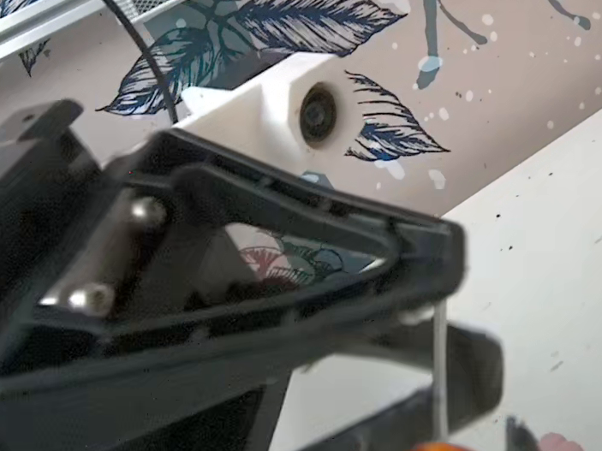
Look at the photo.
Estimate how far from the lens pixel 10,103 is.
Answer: The camera's distance to pixel 10,103 comes out to 0.644 metres.
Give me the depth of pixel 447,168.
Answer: Looking through the camera, pixel 447,168 is about 0.694 metres away.
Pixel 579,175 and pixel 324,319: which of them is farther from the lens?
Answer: Of pixel 579,175 and pixel 324,319, the more remote from the camera is pixel 579,175.
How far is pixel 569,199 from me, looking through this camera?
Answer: Looking through the camera, pixel 569,199 is about 0.511 metres away.
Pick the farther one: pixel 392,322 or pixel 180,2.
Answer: Seen from the camera, of pixel 392,322 and pixel 180,2 the further one is pixel 180,2.
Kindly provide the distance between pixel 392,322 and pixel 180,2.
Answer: The Euclidean distance from pixel 392,322 to pixel 180,2 measures 0.547 metres.
